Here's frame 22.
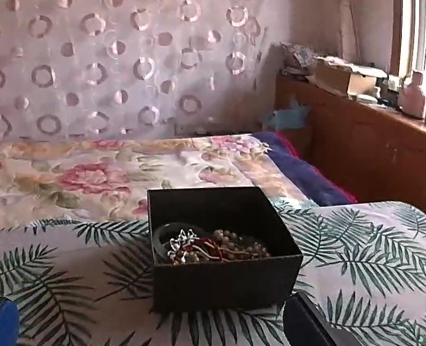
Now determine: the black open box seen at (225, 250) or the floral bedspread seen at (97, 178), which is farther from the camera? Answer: floral bedspread
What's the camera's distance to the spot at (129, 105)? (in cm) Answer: 206.6
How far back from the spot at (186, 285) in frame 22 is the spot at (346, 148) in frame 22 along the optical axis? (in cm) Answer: 150.4
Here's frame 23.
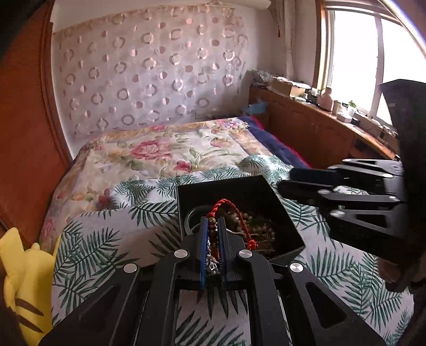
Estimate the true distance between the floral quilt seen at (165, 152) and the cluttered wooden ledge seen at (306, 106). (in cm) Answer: 128.8
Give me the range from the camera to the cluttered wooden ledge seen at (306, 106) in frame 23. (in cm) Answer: 122.4
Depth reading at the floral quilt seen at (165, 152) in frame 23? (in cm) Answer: 93.8
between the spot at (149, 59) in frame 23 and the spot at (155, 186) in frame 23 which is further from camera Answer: spot at (149, 59) in frame 23
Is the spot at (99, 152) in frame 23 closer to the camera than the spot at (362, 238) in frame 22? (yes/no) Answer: no
